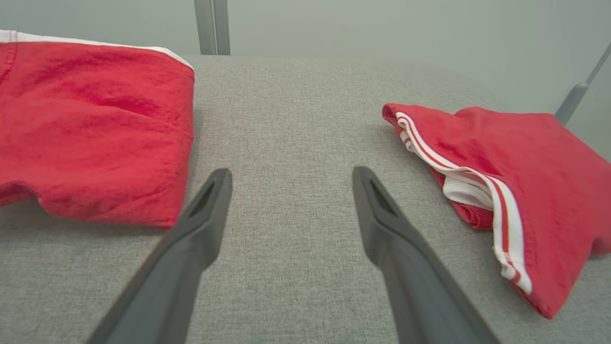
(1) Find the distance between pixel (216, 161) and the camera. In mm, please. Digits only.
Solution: 235
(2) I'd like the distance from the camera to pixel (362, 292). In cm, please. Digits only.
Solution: 18.4
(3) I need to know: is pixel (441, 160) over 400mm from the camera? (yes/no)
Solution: no
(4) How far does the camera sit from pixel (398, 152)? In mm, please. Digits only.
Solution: 274
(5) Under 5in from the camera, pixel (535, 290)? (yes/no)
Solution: no
